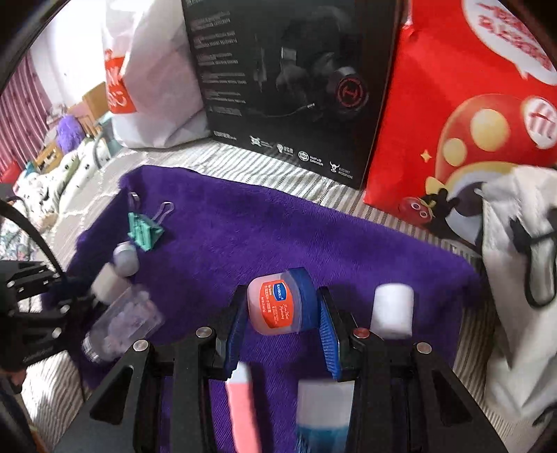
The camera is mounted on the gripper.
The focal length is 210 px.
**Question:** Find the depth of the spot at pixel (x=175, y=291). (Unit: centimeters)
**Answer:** 15.5 centimetres

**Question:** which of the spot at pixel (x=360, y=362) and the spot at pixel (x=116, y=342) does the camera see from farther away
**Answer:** The spot at pixel (x=116, y=342)

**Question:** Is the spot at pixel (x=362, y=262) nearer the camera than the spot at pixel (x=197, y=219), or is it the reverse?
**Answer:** The spot at pixel (x=362, y=262)

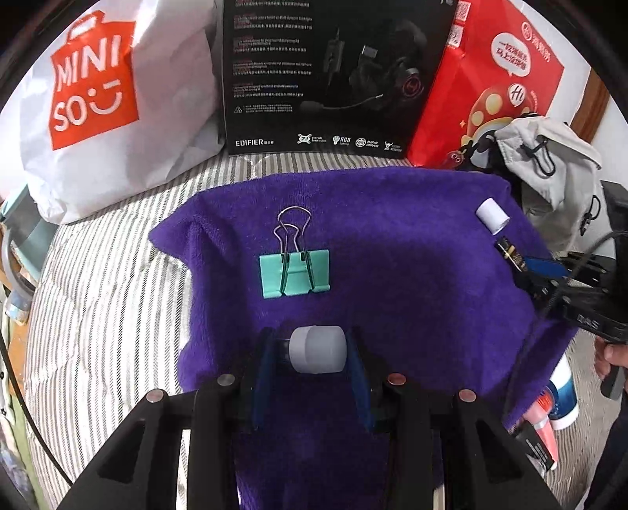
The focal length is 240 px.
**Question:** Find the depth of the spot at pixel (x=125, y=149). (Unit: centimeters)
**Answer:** 12.5 centimetres

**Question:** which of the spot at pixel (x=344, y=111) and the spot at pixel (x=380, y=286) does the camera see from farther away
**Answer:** The spot at pixel (x=344, y=111)

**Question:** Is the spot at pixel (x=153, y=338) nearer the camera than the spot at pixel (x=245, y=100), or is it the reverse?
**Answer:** The spot at pixel (x=153, y=338)

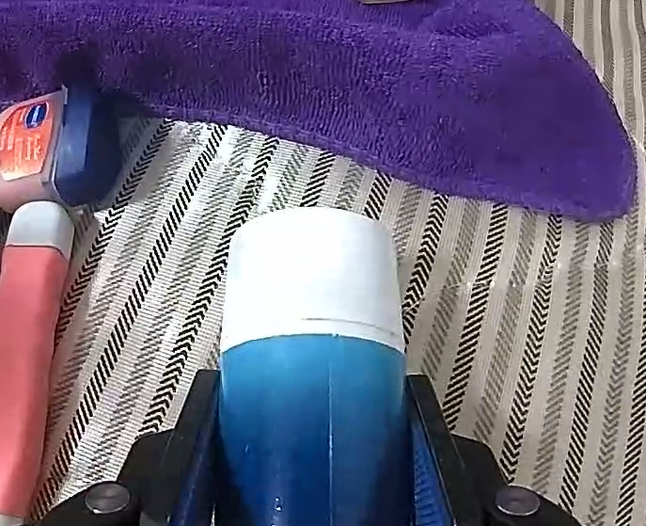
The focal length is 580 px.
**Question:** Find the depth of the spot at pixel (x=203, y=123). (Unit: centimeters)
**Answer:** 15.9 centimetres

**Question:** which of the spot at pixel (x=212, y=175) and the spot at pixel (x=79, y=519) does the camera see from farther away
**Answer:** The spot at pixel (x=212, y=175)

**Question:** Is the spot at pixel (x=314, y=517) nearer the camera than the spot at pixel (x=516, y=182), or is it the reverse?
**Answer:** The spot at pixel (x=314, y=517)

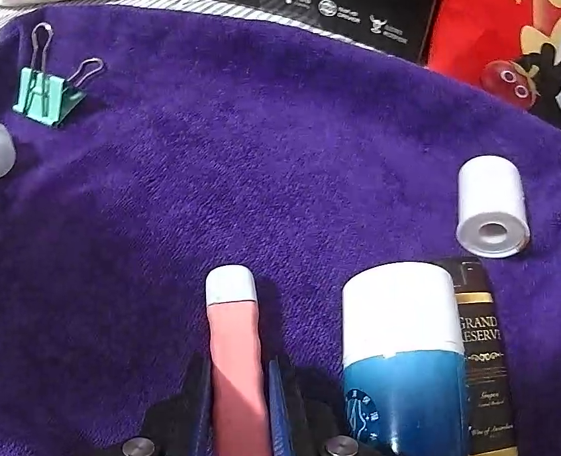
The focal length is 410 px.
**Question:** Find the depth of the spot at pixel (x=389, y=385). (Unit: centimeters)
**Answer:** 9.3 centimetres

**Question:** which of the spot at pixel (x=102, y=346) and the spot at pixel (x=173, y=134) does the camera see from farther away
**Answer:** The spot at pixel (x=173, y=134)

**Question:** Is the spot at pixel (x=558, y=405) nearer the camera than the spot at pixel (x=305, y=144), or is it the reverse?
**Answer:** The spot at pixel (x=558, y=405)

